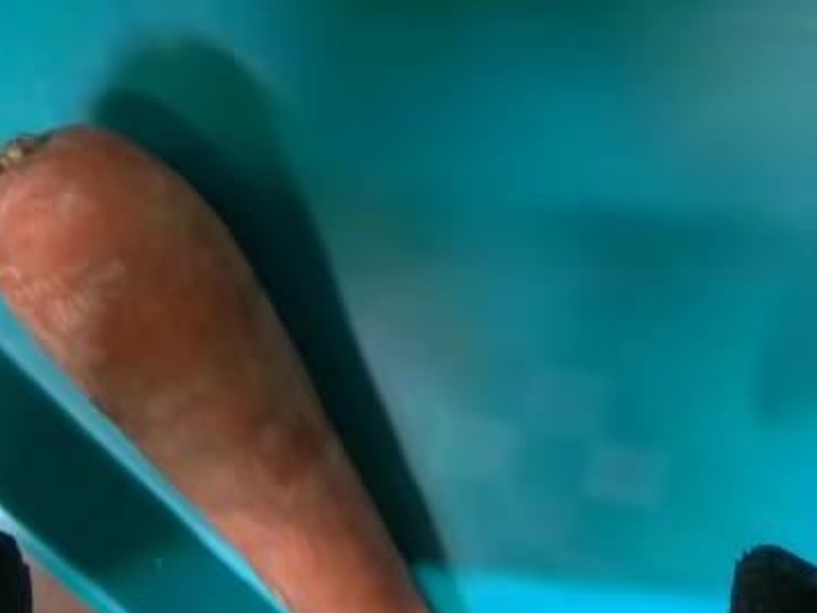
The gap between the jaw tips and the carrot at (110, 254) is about 5 cm.
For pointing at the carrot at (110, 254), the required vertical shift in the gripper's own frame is up.
